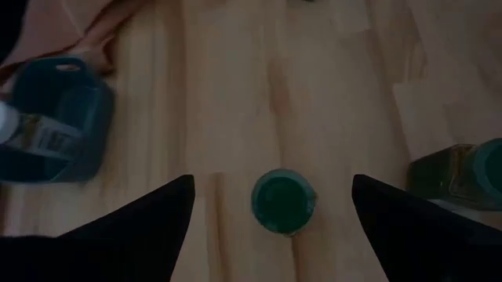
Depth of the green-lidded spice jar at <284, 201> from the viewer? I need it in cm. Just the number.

18.2

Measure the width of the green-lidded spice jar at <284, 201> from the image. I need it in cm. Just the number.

4.5

